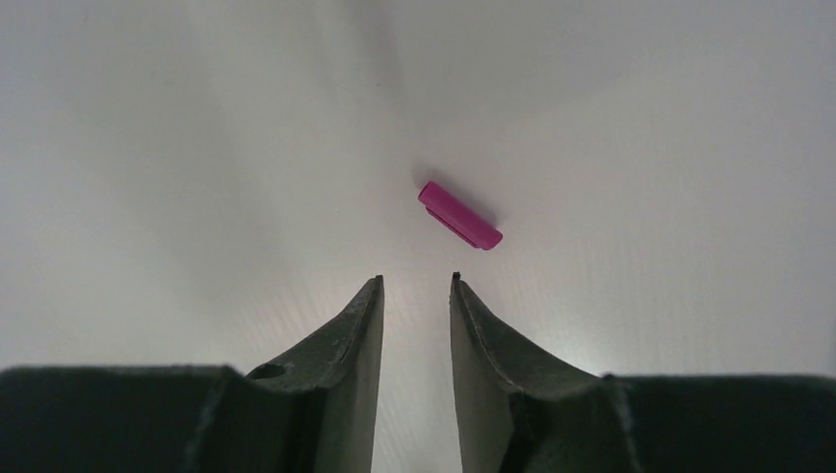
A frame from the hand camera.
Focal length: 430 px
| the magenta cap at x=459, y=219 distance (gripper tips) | 5.2 cm |
